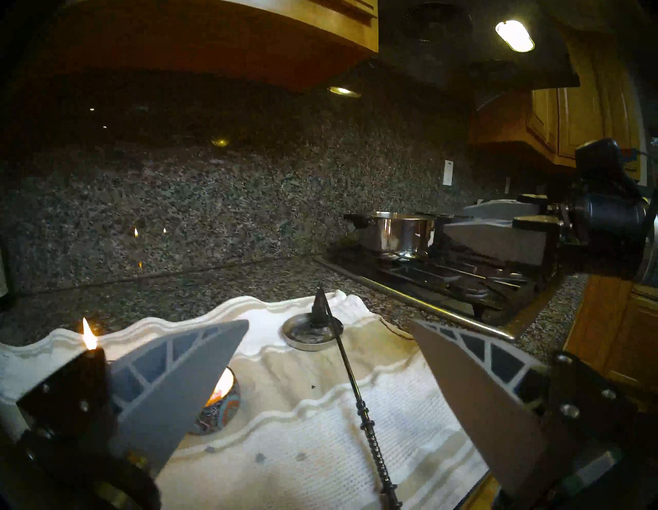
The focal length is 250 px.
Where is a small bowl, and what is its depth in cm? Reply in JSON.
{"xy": [216, 415], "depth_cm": 17.3}
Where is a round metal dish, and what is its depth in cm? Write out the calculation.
Pixel: (300, 335)
Edge pixels: (284, 339), (329, 327)
Span in the image = sqrt((329 - 284)^2 + (339 - 327)^2) = 47 px
Physical span ≈ 6.5 cm
Depth = focal length * physical span / span in the image = 250 * 6.5 / 47 = 34.6 cm
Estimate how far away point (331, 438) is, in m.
0.18
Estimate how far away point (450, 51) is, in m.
0.69
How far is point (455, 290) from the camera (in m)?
0.44
